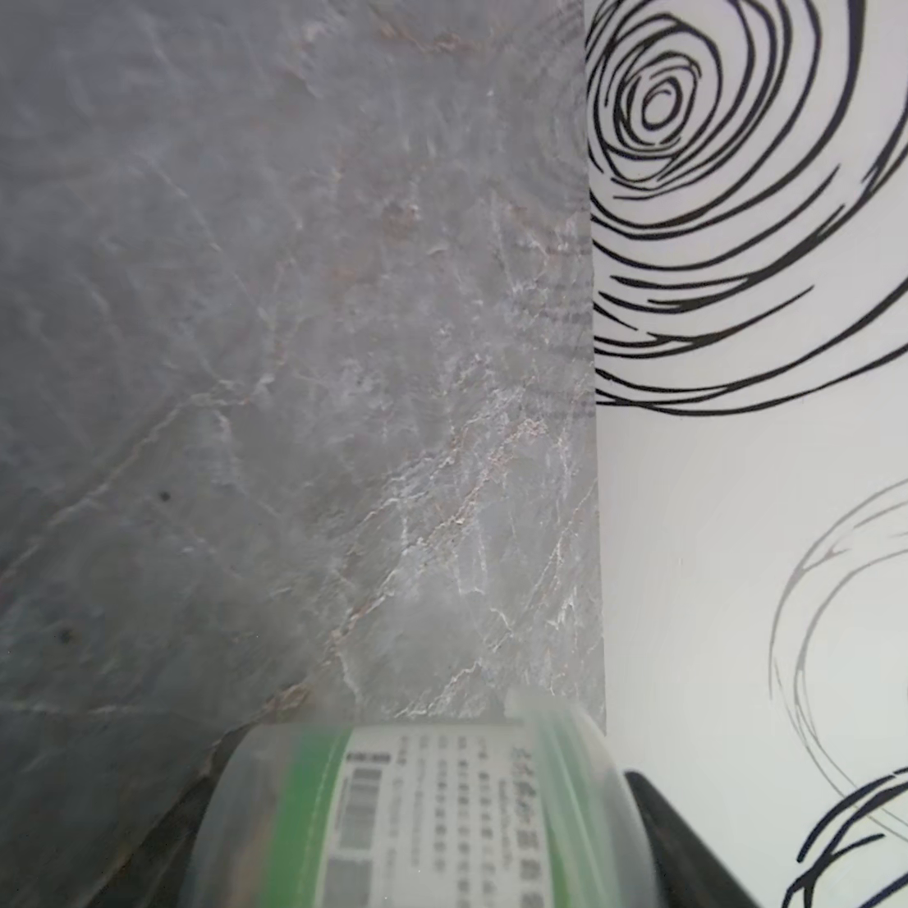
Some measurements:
> Is the separation between the green-labelled seed jar @ [414, 860] and the tool tip below 7 centimetres? Yes or no?
yes
